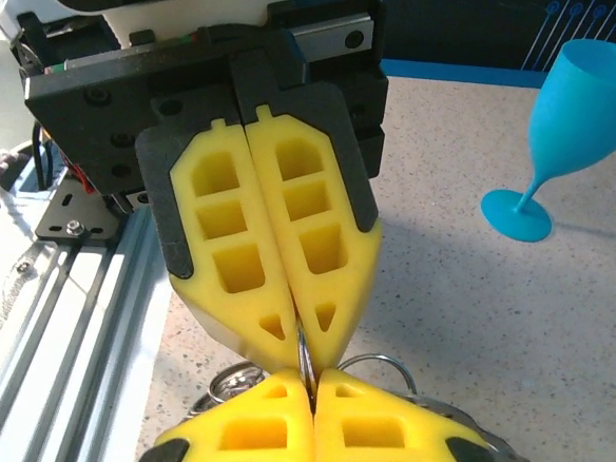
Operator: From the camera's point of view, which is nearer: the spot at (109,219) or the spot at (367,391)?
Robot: spot at (367,391)
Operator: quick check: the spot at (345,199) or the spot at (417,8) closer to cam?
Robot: spot at (345,199)
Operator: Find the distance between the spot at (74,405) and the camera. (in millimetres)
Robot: 273
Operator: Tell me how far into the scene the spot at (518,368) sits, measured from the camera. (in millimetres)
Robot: 320
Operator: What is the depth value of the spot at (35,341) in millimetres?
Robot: 299
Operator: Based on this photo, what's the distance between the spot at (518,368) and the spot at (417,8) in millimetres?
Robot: 530
